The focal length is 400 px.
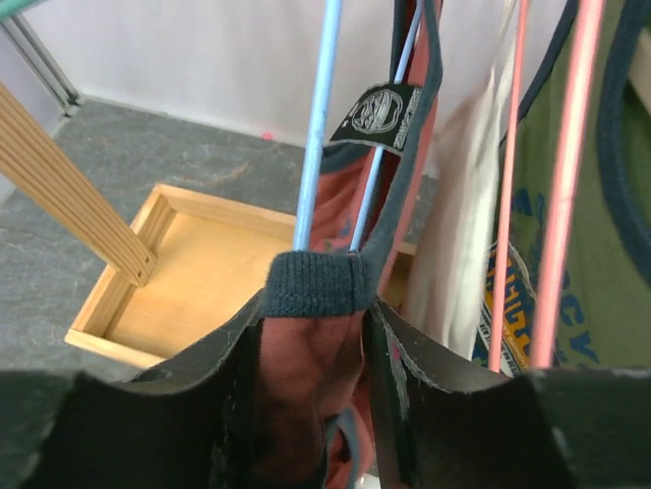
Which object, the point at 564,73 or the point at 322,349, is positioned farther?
the point at 564,73

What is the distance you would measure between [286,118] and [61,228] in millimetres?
382

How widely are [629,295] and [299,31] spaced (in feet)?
1.496

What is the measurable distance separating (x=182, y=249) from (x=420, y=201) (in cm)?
35.6

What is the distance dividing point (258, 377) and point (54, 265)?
0.594 m

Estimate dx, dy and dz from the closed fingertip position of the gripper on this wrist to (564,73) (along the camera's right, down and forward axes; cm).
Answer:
(15.9, -13.3, 10.8)

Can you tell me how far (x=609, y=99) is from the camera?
0.214 m

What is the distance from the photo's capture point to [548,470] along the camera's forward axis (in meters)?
0.034

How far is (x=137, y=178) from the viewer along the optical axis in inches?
24.97

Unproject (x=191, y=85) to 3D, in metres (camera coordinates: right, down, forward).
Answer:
(-0.213, -0.259, 0.638)

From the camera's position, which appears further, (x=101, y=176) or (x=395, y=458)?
(x=101, y=176)

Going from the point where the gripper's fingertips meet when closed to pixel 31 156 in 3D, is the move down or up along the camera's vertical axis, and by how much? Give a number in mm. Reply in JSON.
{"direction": "up", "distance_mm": 94}

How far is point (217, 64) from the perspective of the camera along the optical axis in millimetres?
586

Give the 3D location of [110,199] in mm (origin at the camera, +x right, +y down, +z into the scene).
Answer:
(-334, -72, 617)

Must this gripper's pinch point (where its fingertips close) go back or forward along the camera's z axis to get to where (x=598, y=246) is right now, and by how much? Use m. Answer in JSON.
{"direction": "forward", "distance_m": 0.084}

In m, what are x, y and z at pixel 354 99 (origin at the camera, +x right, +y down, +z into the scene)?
(0.044, -0.208, 0.565)

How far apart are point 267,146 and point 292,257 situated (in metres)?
0.589

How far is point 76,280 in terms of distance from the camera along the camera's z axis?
0.553 m

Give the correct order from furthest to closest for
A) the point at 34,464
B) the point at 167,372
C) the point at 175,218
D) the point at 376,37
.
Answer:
the point at 175,218 → the point at 376,37 → the point at 167,372 → the point at 34,464

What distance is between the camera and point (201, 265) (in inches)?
21.83

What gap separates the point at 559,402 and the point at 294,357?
0.077m

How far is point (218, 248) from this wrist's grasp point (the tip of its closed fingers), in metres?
0.443

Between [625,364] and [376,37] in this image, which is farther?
[376,37]

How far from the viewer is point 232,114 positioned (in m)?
0.669

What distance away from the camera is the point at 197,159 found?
2.134 feet

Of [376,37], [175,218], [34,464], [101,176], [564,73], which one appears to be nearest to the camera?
[34,464]

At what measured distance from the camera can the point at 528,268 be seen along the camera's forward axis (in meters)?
0.355
